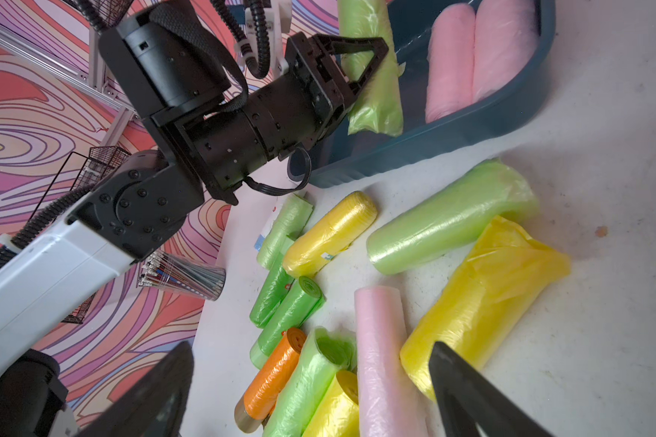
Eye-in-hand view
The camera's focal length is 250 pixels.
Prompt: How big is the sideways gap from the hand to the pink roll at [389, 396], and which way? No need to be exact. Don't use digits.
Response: right: seven centimetres

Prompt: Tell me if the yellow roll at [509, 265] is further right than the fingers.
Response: yes

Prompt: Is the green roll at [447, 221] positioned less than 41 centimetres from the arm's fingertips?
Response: yes

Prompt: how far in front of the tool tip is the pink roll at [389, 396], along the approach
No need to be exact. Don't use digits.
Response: seven centimetres

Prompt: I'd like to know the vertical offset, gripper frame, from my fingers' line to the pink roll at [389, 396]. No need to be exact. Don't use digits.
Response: down: fourteen centimetres

